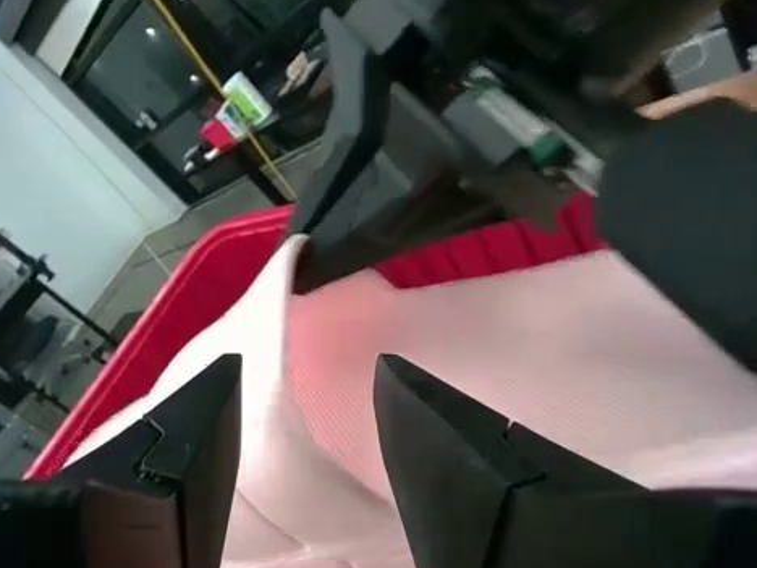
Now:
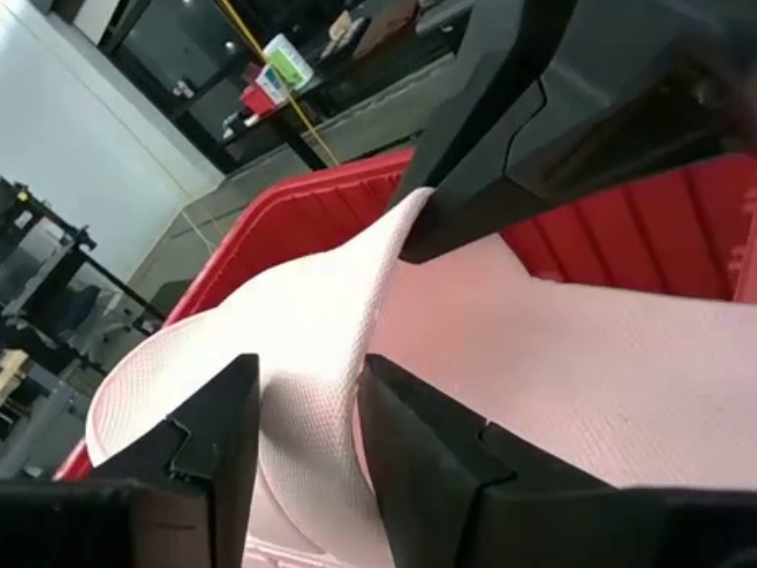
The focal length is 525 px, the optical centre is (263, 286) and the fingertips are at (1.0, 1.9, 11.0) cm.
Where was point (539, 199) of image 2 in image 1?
[385, 247]
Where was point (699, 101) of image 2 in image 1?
[463, 190]
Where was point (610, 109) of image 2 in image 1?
[414, 191]
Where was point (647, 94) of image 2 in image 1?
[441, 181]
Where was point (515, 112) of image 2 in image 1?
[357, 185]
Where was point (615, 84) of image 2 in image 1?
[414, 174]
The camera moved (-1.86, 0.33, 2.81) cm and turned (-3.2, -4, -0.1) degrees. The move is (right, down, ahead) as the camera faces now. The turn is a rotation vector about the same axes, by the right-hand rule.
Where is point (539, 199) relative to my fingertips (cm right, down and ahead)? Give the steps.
Same point in image 1: (385, 247)
Lens distortion: small
Without the rotation = (385, 247) rotated by (3.2, 4, 0.1) degrees = (425, 217)
Parallax in x = 425 - 539 = -114 px
Pixels from centre = 425 - 263 = 162 px
Depth = (focal length * move right - pixels from centre * move ahead) / parallax = (525 * (-1.86) - 162 * 2.81) / (-114) = (-976.5 - 455.22) / (-114) = -1431.72 / (-114) = 12.6 cm
Right of the camera = (x - centre x) * depth / focal length = (539 - 263) * 12.6 / 525 = 6.6 cm
Down from the camera = (y - centre y) * depth / focal length = (199 - 286) * 12.6 / 525 = -2.1 cm
Offset = (right, down, depth) - fingertips = (6.6, -2.1, 12.6) - (1.0, 1.9, 11.0) = (5.6, -4.0, 1.6) cm
Would the fingertips close on that exact spot? no
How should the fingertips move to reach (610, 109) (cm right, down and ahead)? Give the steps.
Same point in image 1: (414, 191)
Lens distortion: small
Without the rotation = (414, 191) rotated by (3.2, 4, 0.1) degrees = (457, 158)
Parallax in x = 457 - 610 = -153 px
Pixels from centre = 457 - 263 = 194 px
Depth = (focal length * move right - pixels from centre * move ahead) / parallax = (525 * (-1.86) - 194 * 2.81) / (-153) = (-976.5 - 545.14) / (-153) = -1521.64 / (-153) = 9.9 cm
Right of the camera = (x - centre x) * depth / focal length = (610 - 263) * 9.9 / 525 = 6.5 cm
Down from the camera = (y - centre y) * depth / focal length = (109 - 286) * 9.9 / 525 = -3.3 cm
Offset = (right, down, depth) - fingertips = (6.5, -3.3, 9.9) - (1.0, 1.9, 11.0) = (5.5, -5.2, -1.1) cm
Would the fingertips close on that exact spot? no
